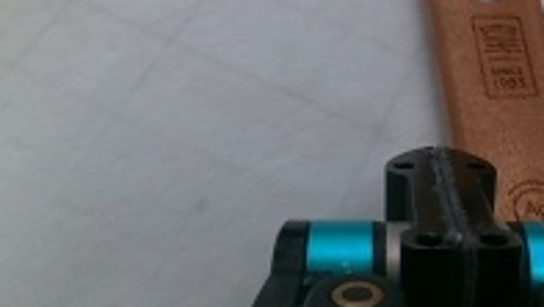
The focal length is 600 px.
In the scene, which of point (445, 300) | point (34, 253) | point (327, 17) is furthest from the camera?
point (327, 17)

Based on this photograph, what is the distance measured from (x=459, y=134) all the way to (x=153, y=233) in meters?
0.060

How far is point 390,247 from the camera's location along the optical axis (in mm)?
75

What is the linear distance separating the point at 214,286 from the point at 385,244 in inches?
1.69

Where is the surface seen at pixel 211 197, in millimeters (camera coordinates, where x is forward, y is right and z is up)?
(116, -11, -8)

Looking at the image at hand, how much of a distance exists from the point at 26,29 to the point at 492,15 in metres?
0.098

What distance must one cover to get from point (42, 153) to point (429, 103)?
0.249ft

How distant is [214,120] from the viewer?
123mm

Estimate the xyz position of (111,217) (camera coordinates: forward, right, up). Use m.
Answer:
(0.115, -0.028, -0.012)

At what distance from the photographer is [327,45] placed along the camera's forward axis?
0.426ft

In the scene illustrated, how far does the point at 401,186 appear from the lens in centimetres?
8.6

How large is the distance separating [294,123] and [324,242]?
0.160ft

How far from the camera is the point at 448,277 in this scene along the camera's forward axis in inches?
2.66

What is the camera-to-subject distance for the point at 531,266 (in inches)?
2.73

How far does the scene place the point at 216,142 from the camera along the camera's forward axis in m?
0.121

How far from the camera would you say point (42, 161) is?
0.121 m

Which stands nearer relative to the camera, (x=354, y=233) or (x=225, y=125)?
(x=354, y=233)

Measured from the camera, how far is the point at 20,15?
136 millimetres

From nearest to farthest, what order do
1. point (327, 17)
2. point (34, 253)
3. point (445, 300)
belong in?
point (445, 300)
point (34, 253)
point (327, 17)

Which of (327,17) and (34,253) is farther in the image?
(327,17)

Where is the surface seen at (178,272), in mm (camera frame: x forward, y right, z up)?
(110, -16, -21)

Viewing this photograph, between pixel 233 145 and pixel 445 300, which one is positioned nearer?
pixel 445 300
